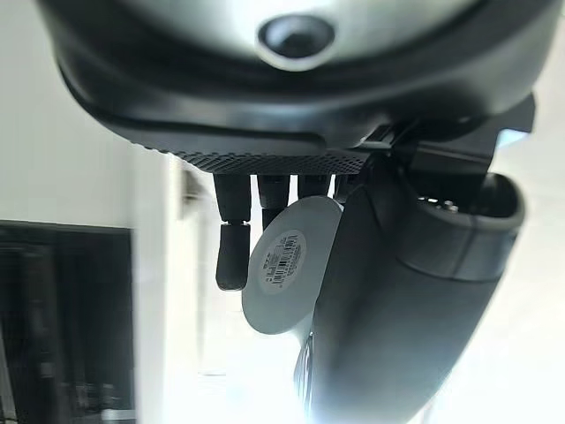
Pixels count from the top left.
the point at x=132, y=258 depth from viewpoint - 34.6 cm
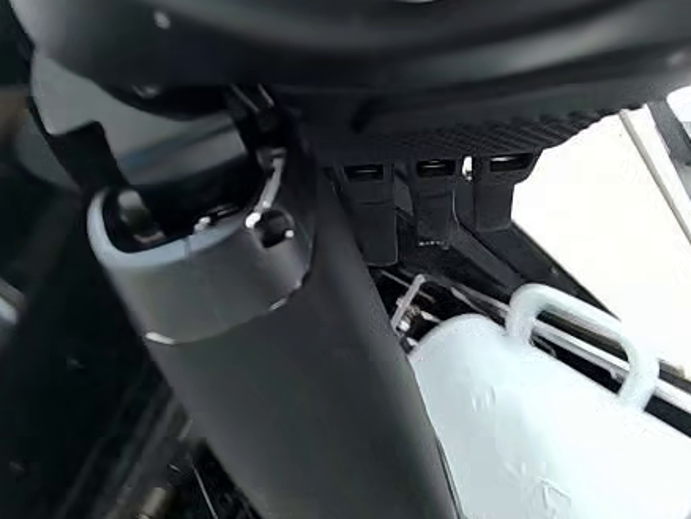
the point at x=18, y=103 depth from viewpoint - 13.2 cm
